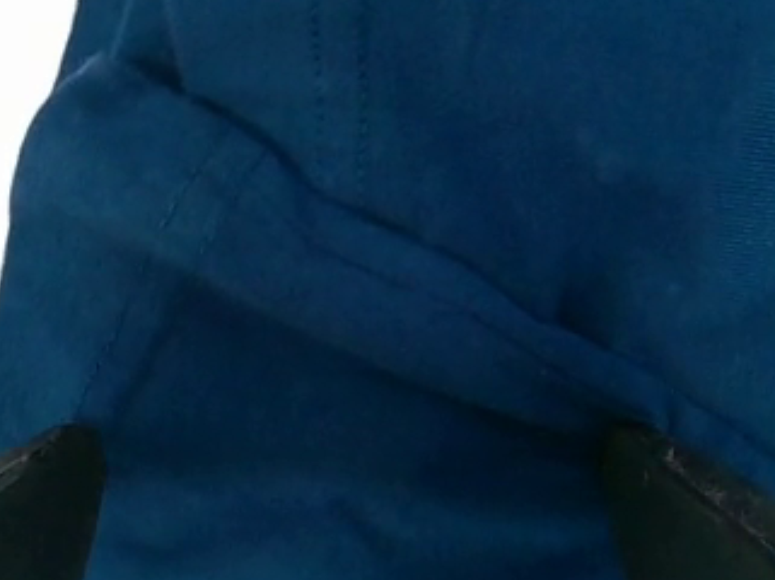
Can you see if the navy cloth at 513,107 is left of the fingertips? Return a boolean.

false

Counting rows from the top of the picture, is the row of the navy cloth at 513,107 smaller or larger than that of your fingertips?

smaller

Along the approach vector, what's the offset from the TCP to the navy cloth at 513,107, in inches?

1.1 inches

